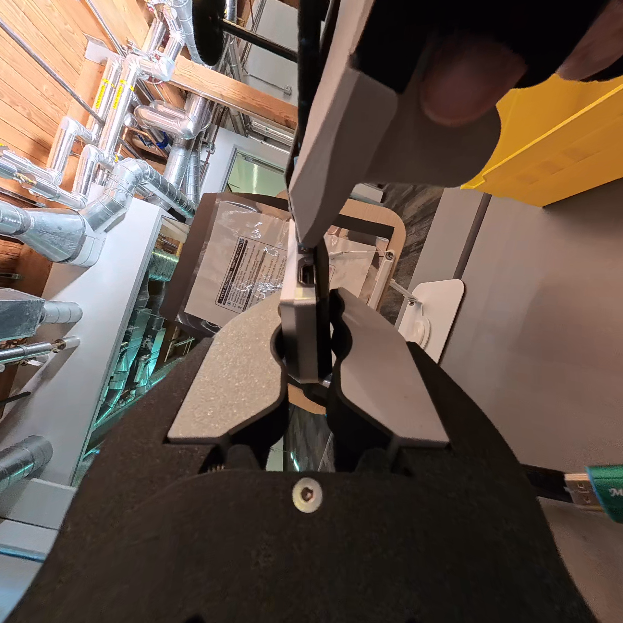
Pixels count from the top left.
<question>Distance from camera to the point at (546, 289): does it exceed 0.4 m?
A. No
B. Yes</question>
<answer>A. No</answer>
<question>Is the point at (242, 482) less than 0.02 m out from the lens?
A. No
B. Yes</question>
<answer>A. No</answer>
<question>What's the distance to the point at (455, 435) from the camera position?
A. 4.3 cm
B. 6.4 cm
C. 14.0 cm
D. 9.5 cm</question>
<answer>B. 6.4 cm</answer>
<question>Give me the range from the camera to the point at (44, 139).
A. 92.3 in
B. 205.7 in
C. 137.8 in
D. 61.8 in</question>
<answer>A. 92.3 in</answer>
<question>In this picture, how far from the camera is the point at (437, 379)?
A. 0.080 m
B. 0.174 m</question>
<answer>A. 0.080 m</answer>
